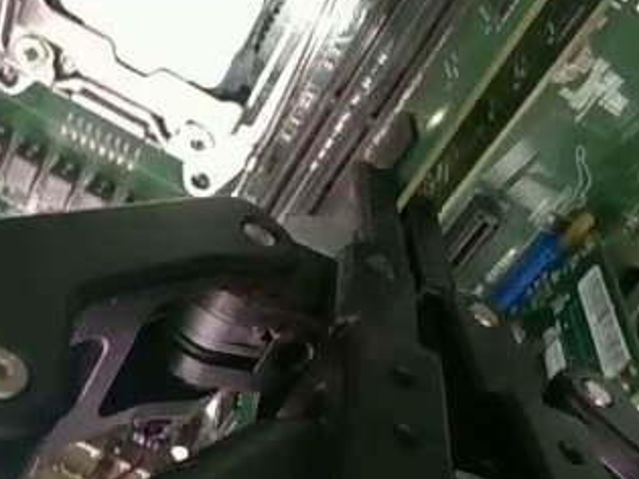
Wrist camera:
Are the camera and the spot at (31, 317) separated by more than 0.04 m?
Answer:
Yes.
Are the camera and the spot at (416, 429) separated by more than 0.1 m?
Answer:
No.
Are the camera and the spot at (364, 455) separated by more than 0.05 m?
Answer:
Yes.
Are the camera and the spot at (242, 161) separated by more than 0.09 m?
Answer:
Yes.
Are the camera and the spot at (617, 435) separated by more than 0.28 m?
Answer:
No.
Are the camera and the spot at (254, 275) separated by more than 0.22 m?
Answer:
No.
